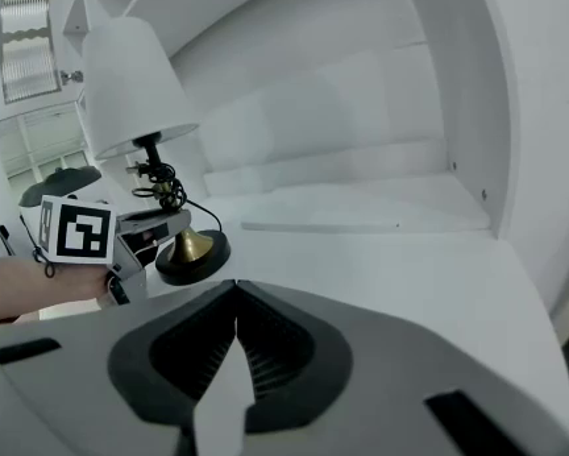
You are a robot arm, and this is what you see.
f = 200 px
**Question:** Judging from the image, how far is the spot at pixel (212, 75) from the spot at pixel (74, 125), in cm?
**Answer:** I get 521 cm.

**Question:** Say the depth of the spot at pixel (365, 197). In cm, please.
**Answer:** Close to 40 cm.

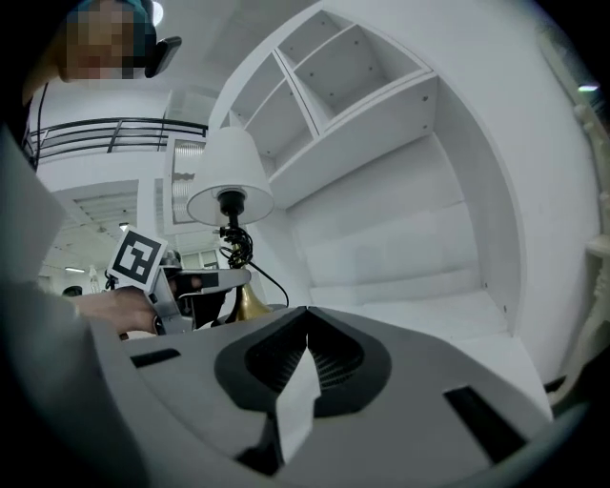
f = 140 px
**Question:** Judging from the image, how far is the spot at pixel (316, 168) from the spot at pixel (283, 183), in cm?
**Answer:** I get 12 cm.

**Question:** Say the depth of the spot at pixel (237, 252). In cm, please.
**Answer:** Close to 23 cm.

